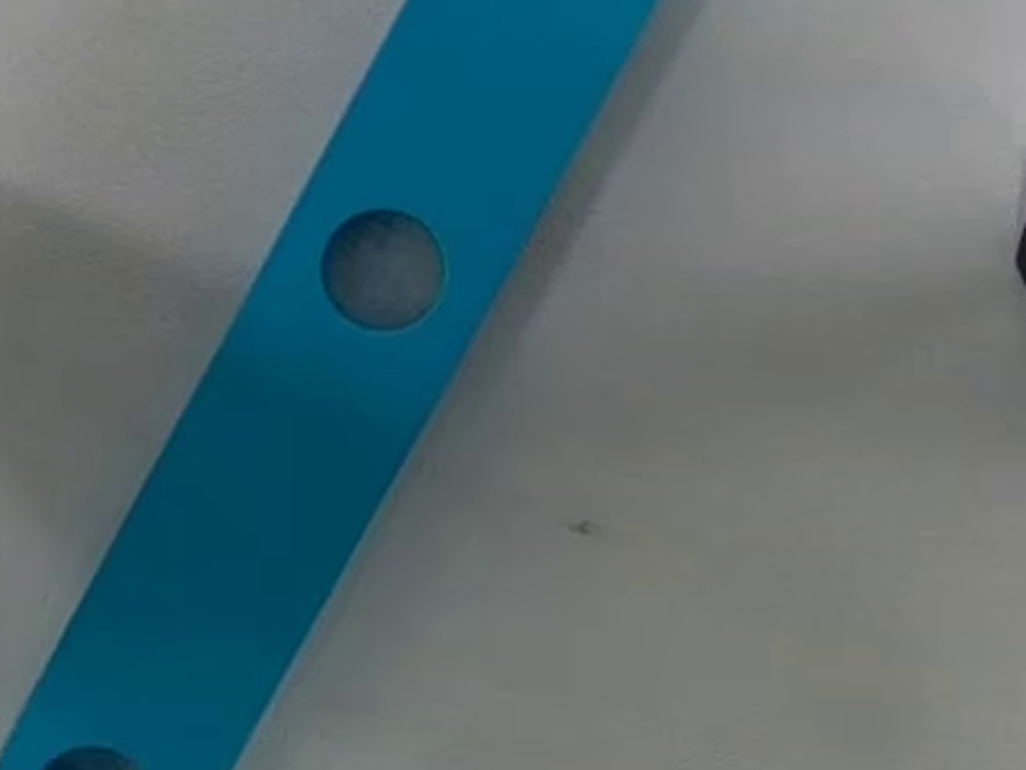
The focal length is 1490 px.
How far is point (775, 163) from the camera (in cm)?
13.1
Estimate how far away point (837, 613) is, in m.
0.132
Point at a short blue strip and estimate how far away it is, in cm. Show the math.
Pixel: (387, 261)
Endpoints: (296, 201), (491, 307)
Apparent size = sqrt((491 - 296)^2 + (307 - 201)^2) = 222 px
Physical size ≈ 1.8 cm
Distance = focal length * physical size / apparent size = 1490 * 1.8 / 222 = 12.1 cm
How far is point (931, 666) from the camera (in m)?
0.132
